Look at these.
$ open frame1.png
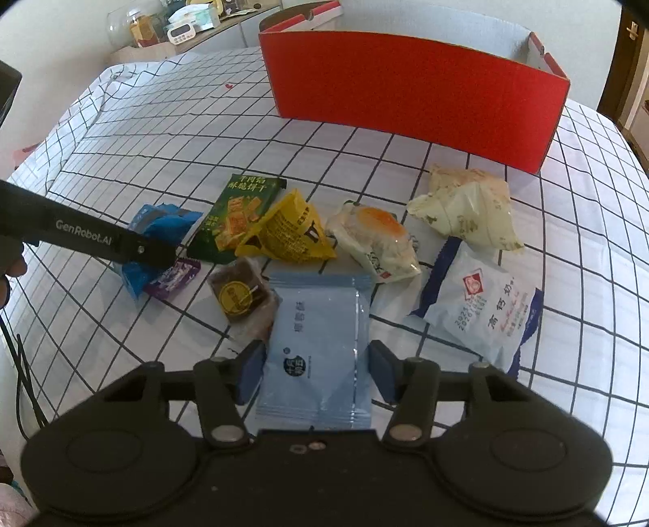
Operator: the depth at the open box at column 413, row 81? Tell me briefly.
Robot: Estimated at 202 mm.
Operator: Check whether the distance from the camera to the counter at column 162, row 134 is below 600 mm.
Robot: Yep
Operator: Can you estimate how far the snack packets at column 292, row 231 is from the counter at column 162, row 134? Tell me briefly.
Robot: I'd say 303 mm.
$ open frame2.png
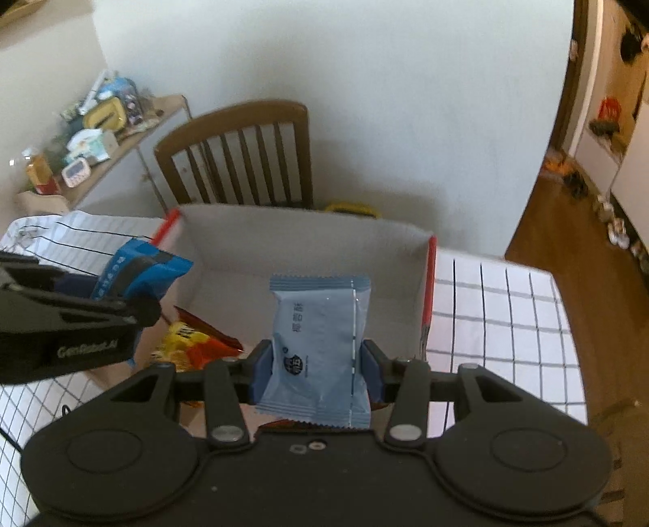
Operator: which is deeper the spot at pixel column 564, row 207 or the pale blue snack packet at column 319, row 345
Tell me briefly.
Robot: The spot at pixel column 564, row 207, it's more distant.
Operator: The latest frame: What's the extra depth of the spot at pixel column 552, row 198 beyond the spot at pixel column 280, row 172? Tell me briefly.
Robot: The spot at pixel column 552, row 198 sits 694 mm further back.
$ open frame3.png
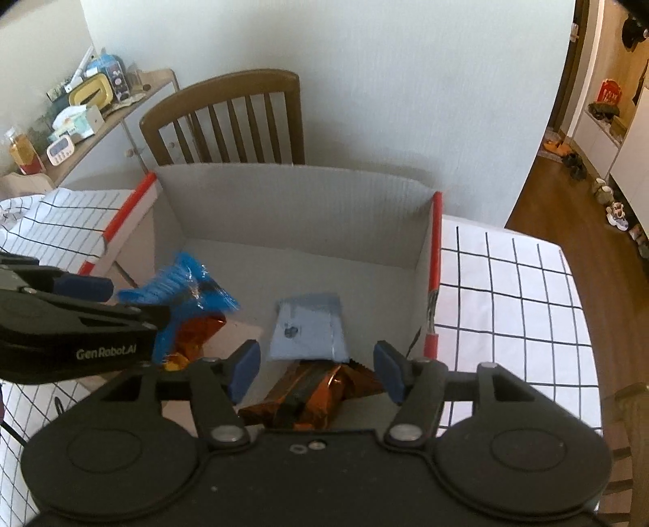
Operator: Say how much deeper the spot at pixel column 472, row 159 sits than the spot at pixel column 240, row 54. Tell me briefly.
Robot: The spot at pixel column 472, row 159 is 171 mm farther back.
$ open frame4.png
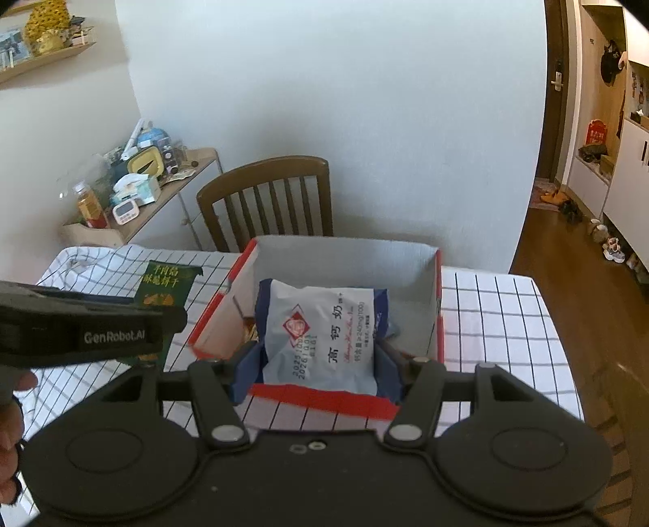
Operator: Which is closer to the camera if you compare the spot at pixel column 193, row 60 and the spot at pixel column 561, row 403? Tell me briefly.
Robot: The spot at pixel column 561, row 403.
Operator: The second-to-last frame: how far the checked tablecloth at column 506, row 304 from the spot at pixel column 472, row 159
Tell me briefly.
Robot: Best guess: 850 mm.
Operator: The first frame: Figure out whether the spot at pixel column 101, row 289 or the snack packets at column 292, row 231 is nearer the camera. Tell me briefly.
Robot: The closer one is the snack packets at column 292, row 231.
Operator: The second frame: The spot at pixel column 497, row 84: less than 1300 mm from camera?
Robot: Yep
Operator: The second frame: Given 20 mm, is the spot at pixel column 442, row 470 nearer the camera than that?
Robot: Nope
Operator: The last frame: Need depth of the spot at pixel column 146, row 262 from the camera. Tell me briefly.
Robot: Somewhere near 643 mm.
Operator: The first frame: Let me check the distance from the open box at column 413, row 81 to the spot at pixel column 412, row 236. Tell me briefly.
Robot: They're about 133 mm apart.
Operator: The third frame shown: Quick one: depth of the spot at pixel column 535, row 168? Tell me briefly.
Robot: Around 1612 mm.
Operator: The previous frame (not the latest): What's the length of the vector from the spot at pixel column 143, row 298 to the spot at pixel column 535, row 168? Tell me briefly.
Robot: My estimate is 2309 mm.
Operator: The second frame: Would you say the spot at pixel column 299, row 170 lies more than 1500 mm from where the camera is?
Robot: Nope
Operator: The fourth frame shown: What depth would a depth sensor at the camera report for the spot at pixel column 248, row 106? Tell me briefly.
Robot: Roughly 977 mm.
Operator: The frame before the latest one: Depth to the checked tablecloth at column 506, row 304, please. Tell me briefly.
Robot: That's 268 mm.
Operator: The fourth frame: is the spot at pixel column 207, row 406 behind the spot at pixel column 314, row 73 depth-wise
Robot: Nope
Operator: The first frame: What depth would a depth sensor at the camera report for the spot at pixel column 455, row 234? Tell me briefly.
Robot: Roughly 187 mm.
